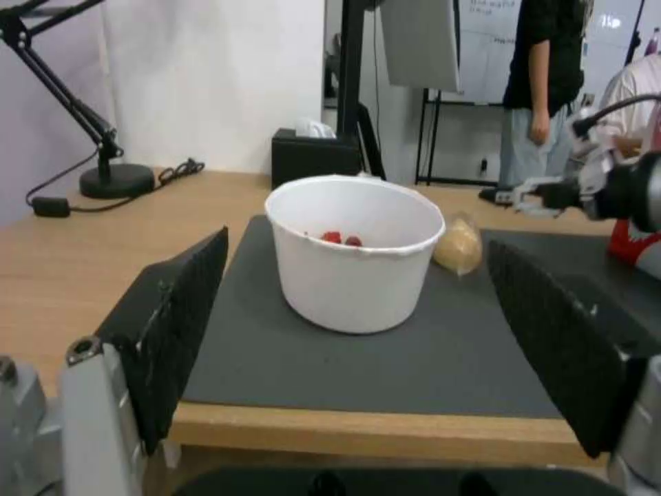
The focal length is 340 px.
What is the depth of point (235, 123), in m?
0.882
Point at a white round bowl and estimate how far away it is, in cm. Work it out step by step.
Position in the image: (352, 290)
Endpoints: (273, 231), (424, 274)
Size in the image = √((424 - 273)² + (274 - 231)²) = 157 px
Actual size ≈ 18.5 cm
Distance from the camera = focal length · actual size / size in the image = 340 · 18.5 / 157 = 40.1 cm
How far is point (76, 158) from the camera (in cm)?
88.5
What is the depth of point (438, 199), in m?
0.829
